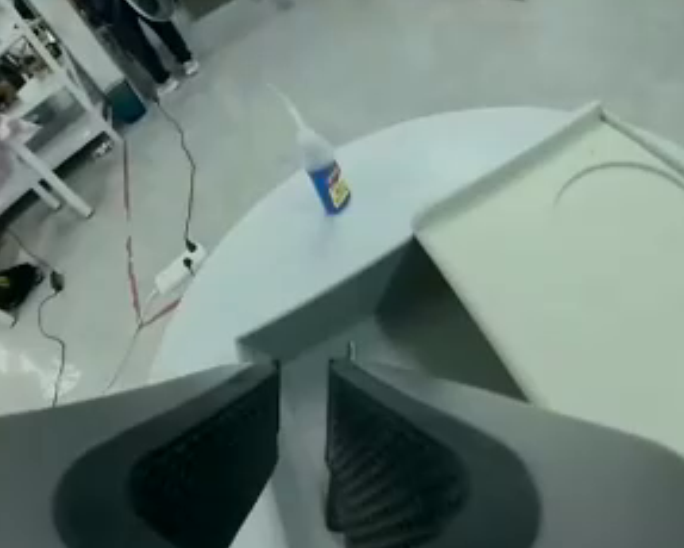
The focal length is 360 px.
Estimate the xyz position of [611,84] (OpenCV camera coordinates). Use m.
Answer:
(1.053, -0.662, 1.097)

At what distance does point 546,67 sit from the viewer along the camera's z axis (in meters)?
1.24

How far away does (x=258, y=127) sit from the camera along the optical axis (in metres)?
1.71

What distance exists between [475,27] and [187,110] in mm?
1873

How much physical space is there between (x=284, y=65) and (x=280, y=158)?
2.887 feet

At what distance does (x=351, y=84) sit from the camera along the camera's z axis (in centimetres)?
161.3

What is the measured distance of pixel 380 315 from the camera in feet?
0.86

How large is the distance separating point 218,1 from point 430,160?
336.1cm

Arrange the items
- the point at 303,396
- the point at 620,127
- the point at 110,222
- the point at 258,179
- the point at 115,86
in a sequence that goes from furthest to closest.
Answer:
1. the point at 115,86
2. the point at 110,222
3. the point at 258,179
4. the point at 303,396
5. the point at 620,127

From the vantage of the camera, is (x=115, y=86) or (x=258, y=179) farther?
(x=115, y=86)

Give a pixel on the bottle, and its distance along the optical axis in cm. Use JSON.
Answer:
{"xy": [322, 177], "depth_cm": 29.7}

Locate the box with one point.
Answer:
(673, 284)

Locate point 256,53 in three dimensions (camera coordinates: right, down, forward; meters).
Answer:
(-0.602, -1.548, 2.199)

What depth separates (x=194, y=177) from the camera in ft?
5.56

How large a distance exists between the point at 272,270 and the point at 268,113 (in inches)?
66.50

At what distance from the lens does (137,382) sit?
1244 millimetres

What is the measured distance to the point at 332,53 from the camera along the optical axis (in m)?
1.83

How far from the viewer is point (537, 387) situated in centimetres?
14.4

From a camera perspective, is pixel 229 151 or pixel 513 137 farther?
pixel 229 151
